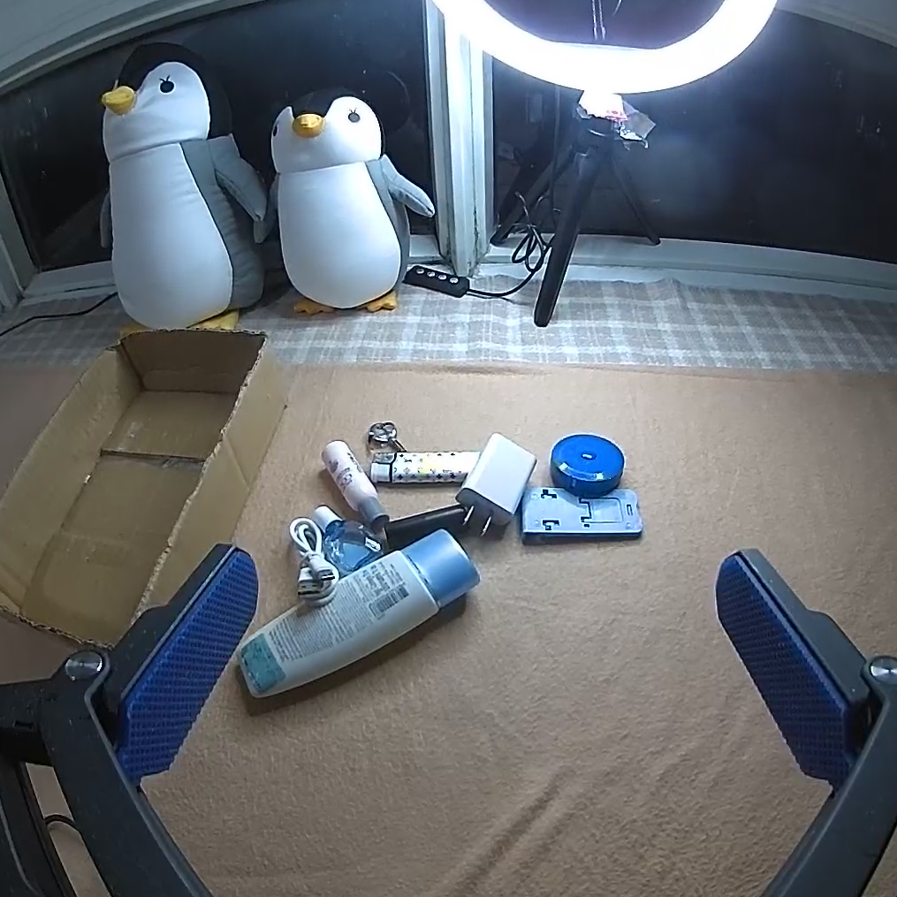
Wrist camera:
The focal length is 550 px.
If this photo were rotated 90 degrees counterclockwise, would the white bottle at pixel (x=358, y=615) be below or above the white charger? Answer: Below
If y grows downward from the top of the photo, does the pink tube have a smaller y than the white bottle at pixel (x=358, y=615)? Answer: Yes
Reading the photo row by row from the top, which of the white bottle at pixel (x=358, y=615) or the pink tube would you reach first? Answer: The pink tube
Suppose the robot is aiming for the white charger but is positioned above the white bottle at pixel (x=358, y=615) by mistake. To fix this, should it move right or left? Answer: Right
